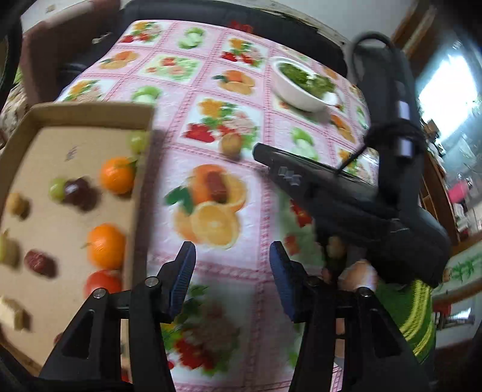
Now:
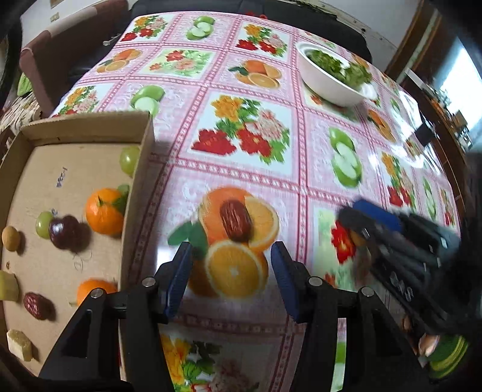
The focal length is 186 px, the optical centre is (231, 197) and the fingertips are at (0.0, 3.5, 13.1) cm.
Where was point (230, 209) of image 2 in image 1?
[212, 178]
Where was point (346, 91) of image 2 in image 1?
[310, 99]
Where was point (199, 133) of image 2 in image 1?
[187, 126]
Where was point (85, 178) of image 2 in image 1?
[93, 154]
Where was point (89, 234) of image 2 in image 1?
[98, 197]
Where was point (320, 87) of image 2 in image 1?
[287, 95]
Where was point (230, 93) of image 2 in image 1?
[213, 96]
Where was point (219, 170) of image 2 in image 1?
[203, 153]
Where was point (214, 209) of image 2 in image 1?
[199, 179]
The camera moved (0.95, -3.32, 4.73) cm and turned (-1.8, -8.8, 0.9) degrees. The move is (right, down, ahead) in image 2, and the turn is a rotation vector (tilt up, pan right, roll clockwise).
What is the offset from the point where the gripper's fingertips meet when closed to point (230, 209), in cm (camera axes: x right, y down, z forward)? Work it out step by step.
Match in image 1: (212, 178)
Lens distortion: small
With the camera's turn undone = (212, 178) rotated by (1.8, 8.8, -0.9) degrees = (240, 172)
Disparity in y = 172 - 209 = -37 px
Pixels from centre = 172 - 197 = -25 px
Depth = (focal length * move down - pixels from centre * move ahead) / disparity = (186 * (-3.32) - (-25) * 4.73) / (-37) = (-617.52 - (-118.25)) / (-37) = -499.27 / (-37) = 13.5 cm
Right of the camera = (x - centre x) * depth / focal length = (230 - 231) * 13.5 / 186 = -0.1 cm
Down from the camera = (y - centre y) * depth / focal length = (209 - 197) * 13.5 / 186 = 0.9 cm
Offset = (right, down, depth) - fingertips = (-0.1, 0.9, 13.5) - (0.0, 3.5, 13.1) = (-0.1, -2.6, 0.4) cm
Between the fingers? no
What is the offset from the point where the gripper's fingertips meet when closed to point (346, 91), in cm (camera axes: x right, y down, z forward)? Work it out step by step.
Match in image 1: (310, 99)
Lens distortion: too large to triangulate
Depth by eye ~ 18.3 cm
Right of the camera ~ 15.4 cm
Down from the camera ~ -14.2 cm
Offset = (right, down, depth) - fingertips = (15.4, -14.2, 18.3) - (0.0, 3.5, 13.1) = (15.4, -17.7, 5.2) cm
Between the fingers? no
